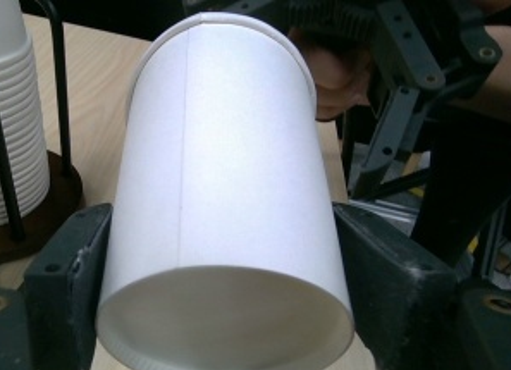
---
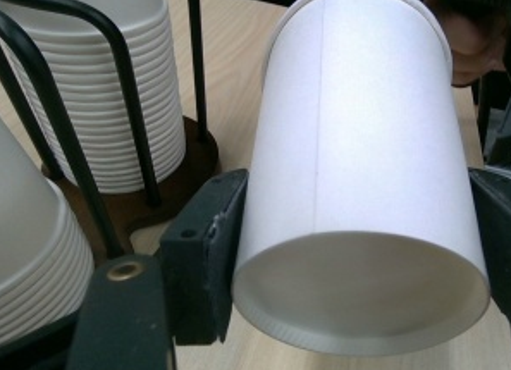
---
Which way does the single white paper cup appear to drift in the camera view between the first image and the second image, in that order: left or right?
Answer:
right
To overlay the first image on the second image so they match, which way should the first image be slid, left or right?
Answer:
right
